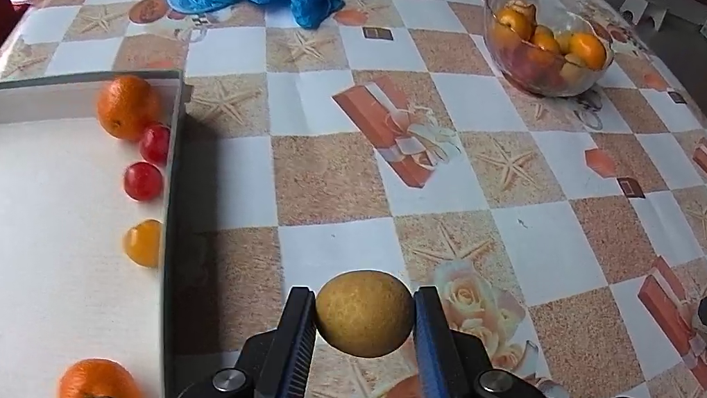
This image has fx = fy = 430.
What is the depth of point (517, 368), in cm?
19.2
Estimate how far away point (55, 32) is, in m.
0.294
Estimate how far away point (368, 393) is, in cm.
17.6
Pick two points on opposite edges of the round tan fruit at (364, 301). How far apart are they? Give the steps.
Physical size ~ 2.4 cm
Endpoints: (364, 270), (364, 358)
Size in pixels = 358 - 270 = 88 px
